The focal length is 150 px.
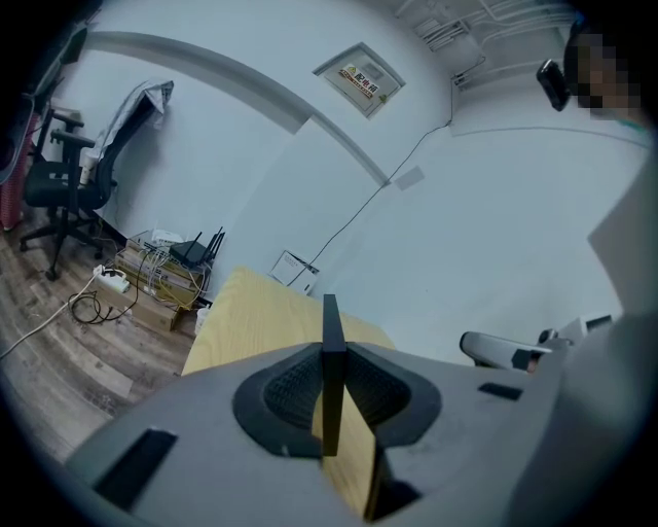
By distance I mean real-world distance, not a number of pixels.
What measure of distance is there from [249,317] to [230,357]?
8.6 cm

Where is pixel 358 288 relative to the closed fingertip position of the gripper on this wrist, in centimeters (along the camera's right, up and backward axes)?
(15.0, -9.6, -76.5)

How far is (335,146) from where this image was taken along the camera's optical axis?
801mm

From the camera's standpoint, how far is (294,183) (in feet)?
2.699

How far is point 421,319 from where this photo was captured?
52.5cm

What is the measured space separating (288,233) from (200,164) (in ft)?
2.272

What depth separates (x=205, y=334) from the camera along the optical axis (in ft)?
0.507

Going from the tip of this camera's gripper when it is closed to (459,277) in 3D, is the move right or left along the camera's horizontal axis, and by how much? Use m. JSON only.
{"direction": "right", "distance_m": 0.475}

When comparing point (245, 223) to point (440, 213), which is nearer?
point (440, 213)

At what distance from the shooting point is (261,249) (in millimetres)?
908

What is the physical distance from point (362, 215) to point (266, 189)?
24.59 inches

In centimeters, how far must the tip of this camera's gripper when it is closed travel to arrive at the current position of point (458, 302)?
56.4

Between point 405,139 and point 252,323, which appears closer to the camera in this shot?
point 252,323

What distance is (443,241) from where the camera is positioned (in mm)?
597

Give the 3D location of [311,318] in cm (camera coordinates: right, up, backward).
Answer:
(-4.8, -13.4, -35.9)

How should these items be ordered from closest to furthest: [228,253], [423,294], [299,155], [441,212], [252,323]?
[252,323] → [423,294] → [441,212] → [299,155] → [228,253]

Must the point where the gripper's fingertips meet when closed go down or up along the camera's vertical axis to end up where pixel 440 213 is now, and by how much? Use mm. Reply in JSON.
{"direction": "up", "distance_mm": 301}

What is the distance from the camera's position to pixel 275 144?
2.505ft

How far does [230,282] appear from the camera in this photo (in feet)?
0.908

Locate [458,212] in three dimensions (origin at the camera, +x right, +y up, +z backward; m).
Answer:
(0.597, 0.236, -0.589)

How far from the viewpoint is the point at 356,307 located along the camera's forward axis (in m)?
0.824

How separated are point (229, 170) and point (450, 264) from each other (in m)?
1.221

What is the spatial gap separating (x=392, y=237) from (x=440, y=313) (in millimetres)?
503

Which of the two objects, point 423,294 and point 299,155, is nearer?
point 423,294

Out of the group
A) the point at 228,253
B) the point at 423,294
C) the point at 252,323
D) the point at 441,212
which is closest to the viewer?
the point at 252,323

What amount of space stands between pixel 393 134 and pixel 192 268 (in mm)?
1428

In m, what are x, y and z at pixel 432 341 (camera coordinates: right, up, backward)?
(0.356, -0.276, -0.453)
